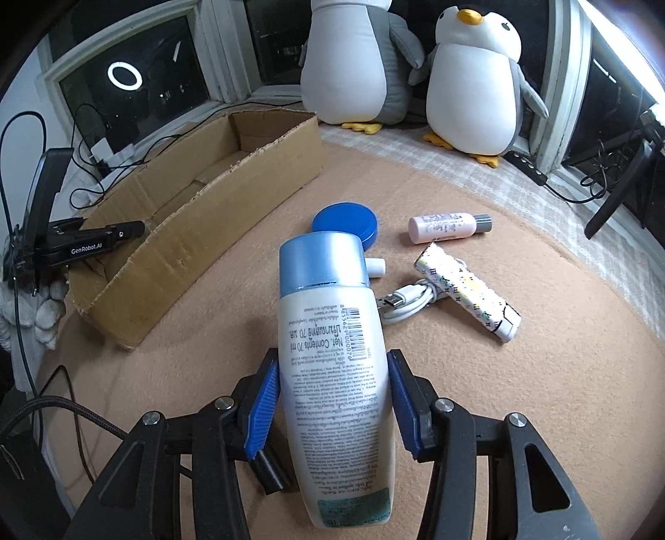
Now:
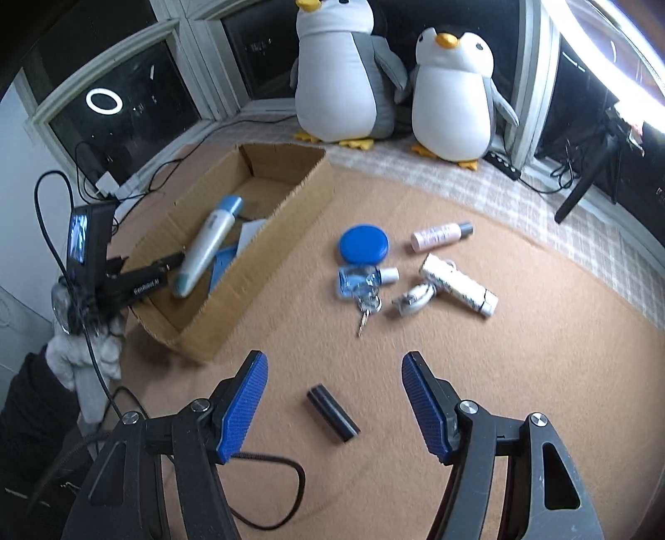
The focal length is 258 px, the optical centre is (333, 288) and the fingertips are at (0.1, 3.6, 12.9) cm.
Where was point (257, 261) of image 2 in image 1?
[200, 227]
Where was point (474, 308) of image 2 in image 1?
[488, 327]
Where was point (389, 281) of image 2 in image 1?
[371, 275]
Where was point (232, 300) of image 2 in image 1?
[162, 274]
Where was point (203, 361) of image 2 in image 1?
[126, 345]
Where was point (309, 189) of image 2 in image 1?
[285, 152]
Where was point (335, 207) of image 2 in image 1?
[320, 184]
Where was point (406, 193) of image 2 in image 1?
[410, 177]
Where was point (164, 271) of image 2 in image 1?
[111, 235]
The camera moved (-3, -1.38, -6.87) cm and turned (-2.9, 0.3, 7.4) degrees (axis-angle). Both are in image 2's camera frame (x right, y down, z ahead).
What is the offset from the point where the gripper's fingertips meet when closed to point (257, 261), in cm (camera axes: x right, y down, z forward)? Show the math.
Match in image 1: (200, 227)
Lens distortion: too large to triangulate
Estimated depth ≈ 22.7 cm
Right of the camera ≈ -7.0 cm
Down from the camera ≈ -2.5 cm
Offset = (right, down, depth) - fingertips = (-7.0, -2.5, 22.7) - (0.1, 3.6, 12.9) = (-7.1, -6.1, 9.8) cm
Between the fingers? no
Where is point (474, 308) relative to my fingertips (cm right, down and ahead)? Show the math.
Match in image 1: (488, 327)
Lens distortion: significant, but it mostly cancels in the depth
Corrected for the turn = (488, 327) rotated by (2.9, -0.3, -7.4) degrees = (488, 294)
Parallax in x = 488 - 474 = 14 px
Pixels from centre = 488 - 333 = 155 px
Depth = (focal length * move right - pixels from centre * move ahead) / parallax = (258 * (-3) - 155 * (-6.87)) / 14 = (-774 - (-1064.85)) / 14 = 290.85 / 14 = 20.8 cm
Right of the camera ≈ 12.7 cm
Down from the camera ≈ 1.8 cm
Offset = (right, down, depth) - fingertips = (12.7, 1.8, 20.8) - (0.1, 3.6, 12.9) = (12.6, -1.8, 7.9) cm
Between the fingers? no
